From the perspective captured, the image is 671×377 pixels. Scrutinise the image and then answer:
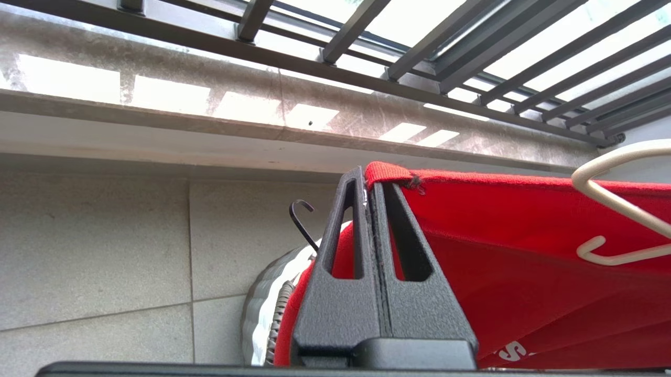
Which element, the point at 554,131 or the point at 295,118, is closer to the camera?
the point at 295,118

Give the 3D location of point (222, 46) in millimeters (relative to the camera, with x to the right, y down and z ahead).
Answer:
(-147, -190, 441)

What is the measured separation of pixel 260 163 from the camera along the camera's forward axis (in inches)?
27.47

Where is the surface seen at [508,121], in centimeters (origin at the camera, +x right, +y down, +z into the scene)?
(41.1, -16.9, 80.4)

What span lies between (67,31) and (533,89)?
924 mm

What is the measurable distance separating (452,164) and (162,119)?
62.0 centimetres

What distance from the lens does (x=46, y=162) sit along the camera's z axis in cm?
54.3

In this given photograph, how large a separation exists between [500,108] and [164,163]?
71.4cm

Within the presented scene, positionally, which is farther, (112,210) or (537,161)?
(537,161)

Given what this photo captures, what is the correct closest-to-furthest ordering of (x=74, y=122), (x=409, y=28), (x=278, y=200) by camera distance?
1. (x=74, y=122)
2. (x=409, y=28)
3. (x=278, y=200)

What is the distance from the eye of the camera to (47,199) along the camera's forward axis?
0.562 metres

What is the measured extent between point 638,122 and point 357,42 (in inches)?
39.49

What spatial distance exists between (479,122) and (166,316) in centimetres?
77.6

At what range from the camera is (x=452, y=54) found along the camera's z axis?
66.2 centimetres

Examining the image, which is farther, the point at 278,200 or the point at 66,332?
the point at 278,200

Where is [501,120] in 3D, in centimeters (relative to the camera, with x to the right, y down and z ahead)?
(39.0, -16.9, 79.2)

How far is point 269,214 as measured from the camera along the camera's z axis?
0.770m

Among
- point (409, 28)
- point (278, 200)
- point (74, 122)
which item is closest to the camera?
point (74, 122)

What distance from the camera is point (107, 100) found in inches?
15.44

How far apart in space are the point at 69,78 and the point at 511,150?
2.870 ft

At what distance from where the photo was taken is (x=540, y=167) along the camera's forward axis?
94.4 cm

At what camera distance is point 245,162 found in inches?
26.60

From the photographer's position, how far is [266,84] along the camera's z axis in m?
0.517
